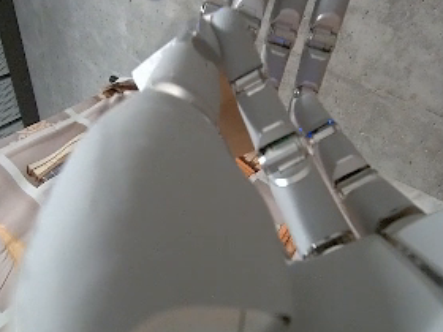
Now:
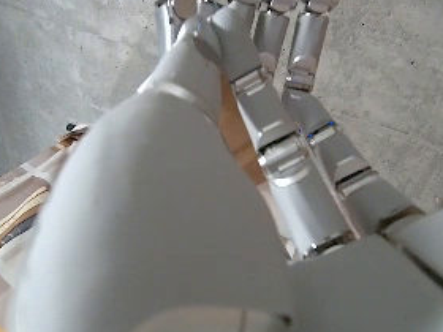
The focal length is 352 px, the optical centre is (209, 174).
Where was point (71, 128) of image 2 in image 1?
[114, 80]
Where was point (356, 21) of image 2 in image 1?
out of view
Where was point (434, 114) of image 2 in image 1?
out of view
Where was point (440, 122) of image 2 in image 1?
out of view
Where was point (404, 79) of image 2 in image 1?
out of view
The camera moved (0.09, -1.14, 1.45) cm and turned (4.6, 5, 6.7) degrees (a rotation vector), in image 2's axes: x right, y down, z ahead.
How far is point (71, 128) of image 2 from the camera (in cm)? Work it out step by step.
Match in image 1: (114, 80)
Lens distortion: small, but non-square pixels can throw off triangulation
Estimated depth ≈ 101.3 cm
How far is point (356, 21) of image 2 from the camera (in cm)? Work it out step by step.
Match in image 1: out of view, so can't triangulate
Estimated depth ≈ 63.6 cm
